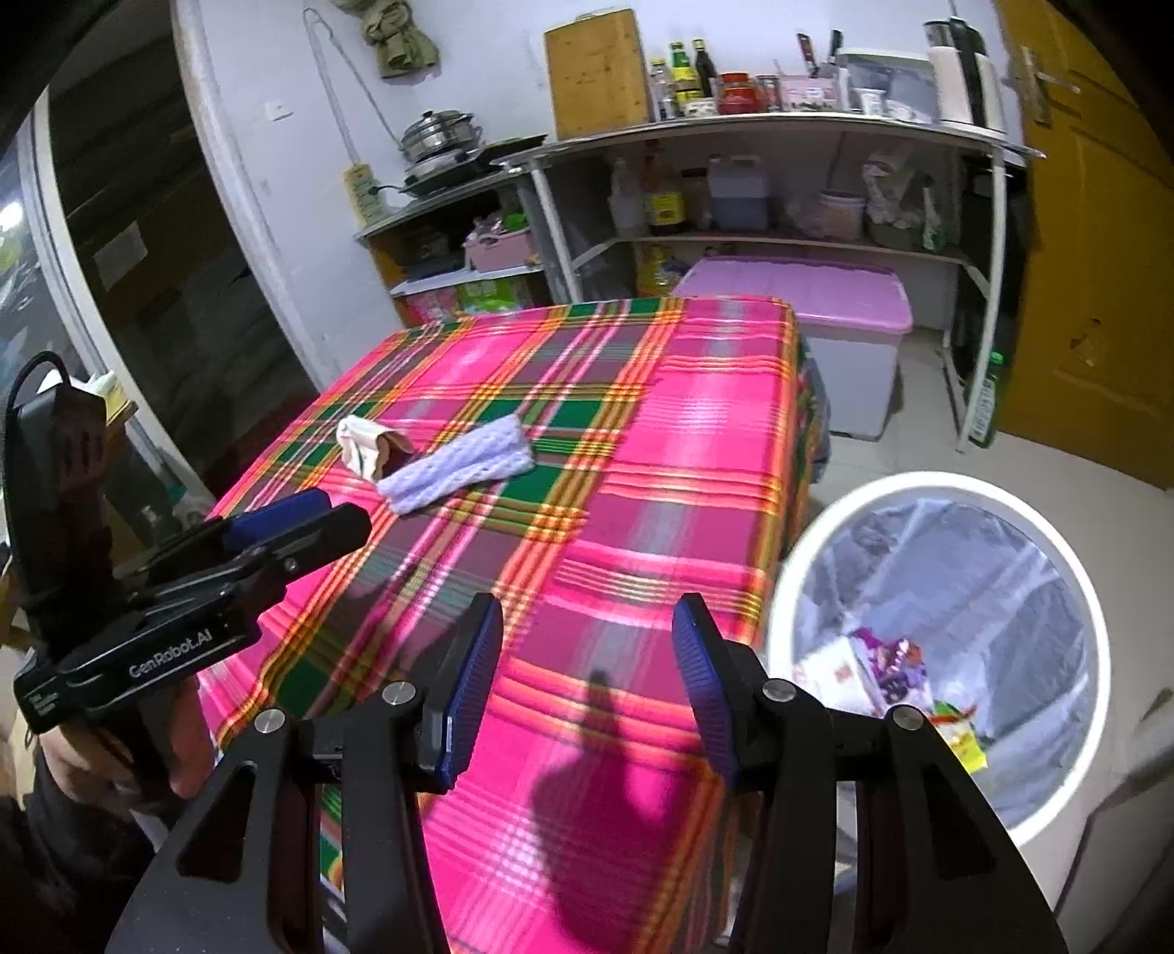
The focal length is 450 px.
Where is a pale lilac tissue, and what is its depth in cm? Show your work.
Position in the image: (495, 452)
Opposite edges: (444, 444), (461, 488)
Size in pixels = sqrt((461 - 444)**2 + (488 - 444)**2) = 47 px
Physical size ~ 3.2 cm
Distance = focal length * physical size / size in pixels = 450 * 3.2 / 47 = 30.6 cm
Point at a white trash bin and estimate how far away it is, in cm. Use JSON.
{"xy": [943, 561], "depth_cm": 25.0}
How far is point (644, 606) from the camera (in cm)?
21.1
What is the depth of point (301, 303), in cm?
114.3
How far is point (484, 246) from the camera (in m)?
1.052
